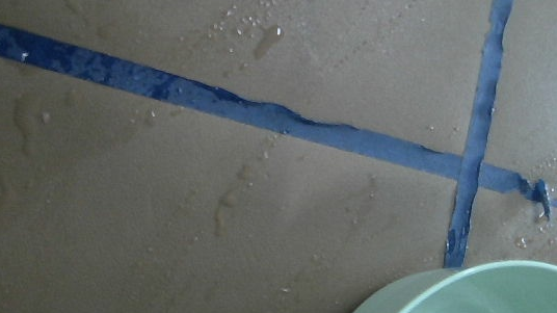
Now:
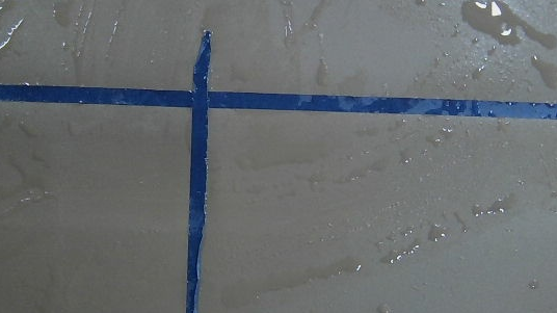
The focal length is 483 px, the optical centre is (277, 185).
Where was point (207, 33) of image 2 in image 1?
out of view
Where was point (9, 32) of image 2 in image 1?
out of view
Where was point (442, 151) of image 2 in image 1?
out of view
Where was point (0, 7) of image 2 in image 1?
out of view
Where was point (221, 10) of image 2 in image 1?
out of view
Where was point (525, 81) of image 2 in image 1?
out of view
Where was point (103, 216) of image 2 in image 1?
out of view
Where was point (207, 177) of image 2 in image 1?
out of view
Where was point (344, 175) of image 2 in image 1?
out of view
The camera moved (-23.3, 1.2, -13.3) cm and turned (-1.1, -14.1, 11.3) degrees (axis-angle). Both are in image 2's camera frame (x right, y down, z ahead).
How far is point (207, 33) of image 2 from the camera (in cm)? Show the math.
Same point in image 1: out of view, so can't triangulate
Depth by eye ≈ 29.6 cm
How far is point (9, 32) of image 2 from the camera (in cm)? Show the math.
Same point in image 1: out of view, so can't triangulate
Depth by eye ≈ 29.3 cm
